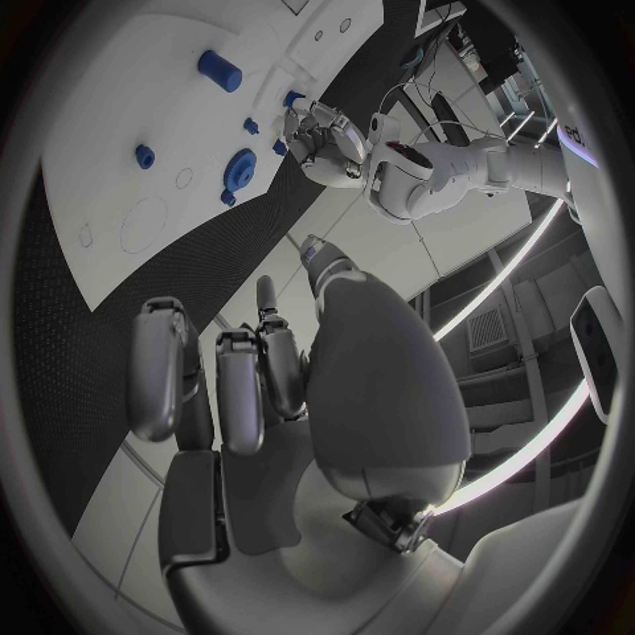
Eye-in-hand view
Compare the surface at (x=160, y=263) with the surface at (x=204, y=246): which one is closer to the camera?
the surface at (x=160, y=263)
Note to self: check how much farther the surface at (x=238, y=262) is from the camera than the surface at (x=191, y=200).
0.461 metres
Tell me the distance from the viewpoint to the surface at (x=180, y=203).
0.178 metres
